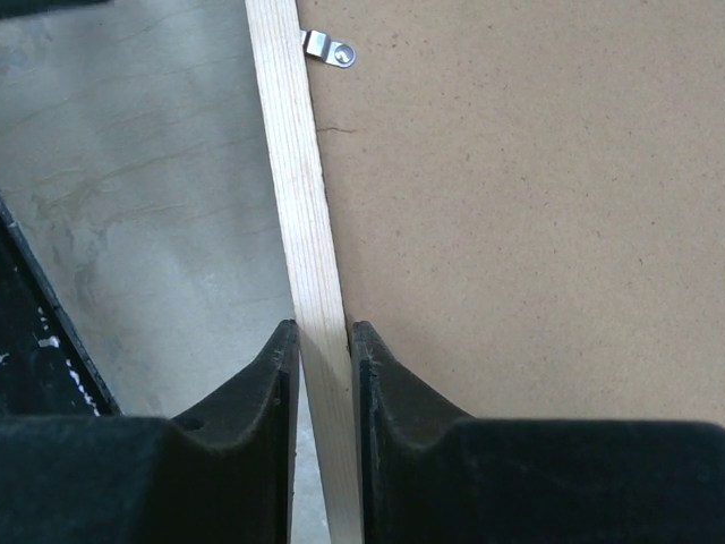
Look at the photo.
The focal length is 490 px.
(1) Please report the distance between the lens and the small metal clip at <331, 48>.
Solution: The camera is 17.3 cm from the small metal clip at <331, 48>.
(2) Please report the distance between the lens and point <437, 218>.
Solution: The camera is 17.8 cm from point <437, 218>.
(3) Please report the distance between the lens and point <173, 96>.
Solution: The camera is 23.6 cm from point <173, 96>.
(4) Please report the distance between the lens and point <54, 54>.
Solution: The camera is 24.0 cm from point <54, 54>.
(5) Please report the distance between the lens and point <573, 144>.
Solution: The camera is 18.2 cm from point <573, 144>.
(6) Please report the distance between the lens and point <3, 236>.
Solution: The camera is 24.2 cm from point <3, 236>.
